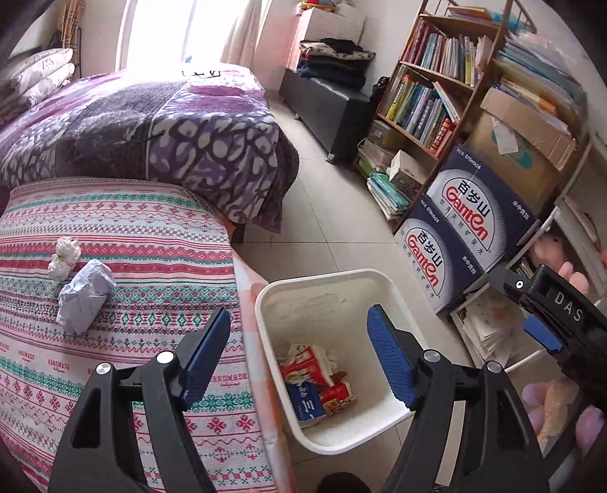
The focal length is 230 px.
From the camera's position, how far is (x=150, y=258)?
0.835 feet

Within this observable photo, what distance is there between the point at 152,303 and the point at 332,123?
114.8cm

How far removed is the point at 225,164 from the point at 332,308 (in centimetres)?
33.4

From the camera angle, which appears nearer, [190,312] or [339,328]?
[190,312]

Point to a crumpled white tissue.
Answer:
(65,258)

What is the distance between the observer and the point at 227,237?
341 mm

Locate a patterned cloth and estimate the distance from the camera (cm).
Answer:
(152, 235), 27.9 cm

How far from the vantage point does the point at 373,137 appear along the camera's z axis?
3.206 feet

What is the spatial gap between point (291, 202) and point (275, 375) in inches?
28.03

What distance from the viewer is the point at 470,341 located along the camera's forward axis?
1.879ft

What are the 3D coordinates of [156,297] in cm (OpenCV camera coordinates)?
(-16.1, 5.2, 22.5)

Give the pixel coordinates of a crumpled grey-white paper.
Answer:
[84,295]

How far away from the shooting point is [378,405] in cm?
31.5

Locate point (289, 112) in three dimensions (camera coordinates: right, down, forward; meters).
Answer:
(-0.081, -1.139, 1.678)

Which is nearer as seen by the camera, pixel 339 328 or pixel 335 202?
pixel 339 328

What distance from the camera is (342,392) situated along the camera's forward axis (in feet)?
1.315

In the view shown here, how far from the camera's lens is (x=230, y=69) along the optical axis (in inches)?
38.53

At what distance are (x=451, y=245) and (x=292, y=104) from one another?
1604 mm

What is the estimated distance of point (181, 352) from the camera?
73 mm

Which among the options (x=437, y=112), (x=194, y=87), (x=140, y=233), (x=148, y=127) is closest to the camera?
(x=140, y=233)

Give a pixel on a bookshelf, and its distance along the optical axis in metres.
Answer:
[433,94], 0.662 metres

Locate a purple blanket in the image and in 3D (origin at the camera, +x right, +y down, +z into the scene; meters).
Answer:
(152,133), at (-0.287, -0.231, 0.349)

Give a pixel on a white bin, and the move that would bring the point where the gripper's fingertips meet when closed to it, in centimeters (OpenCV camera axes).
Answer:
(382,281), offset (13.3, 1.3, 22.2)
